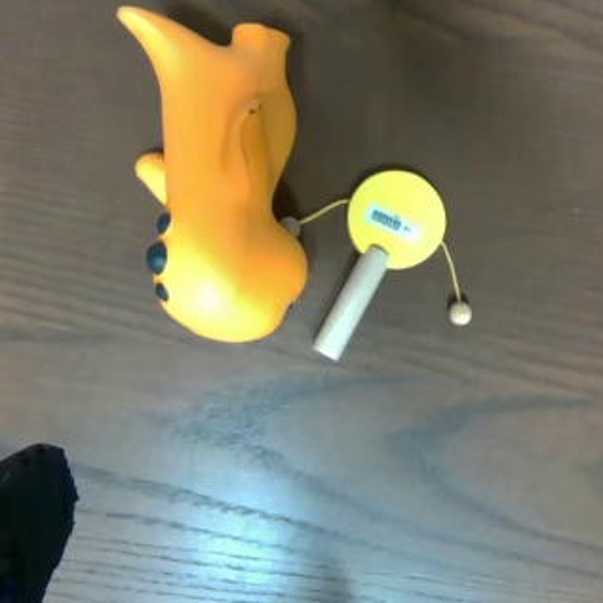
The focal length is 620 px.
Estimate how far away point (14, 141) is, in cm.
31.4
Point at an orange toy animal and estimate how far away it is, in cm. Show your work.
Position in the image: (225, 257)
Edges: (204, 38), (234, 341)
Size in the image = sqrt((234 - 204)**2 + (341 - 38)**2) = 304 px
Physical size ~ 13.1 cm
Depth = focal length * physical size / size in the image = 620 * 13.1 / 304 = 26.7 cm
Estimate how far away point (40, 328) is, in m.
0.309
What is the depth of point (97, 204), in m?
0.314
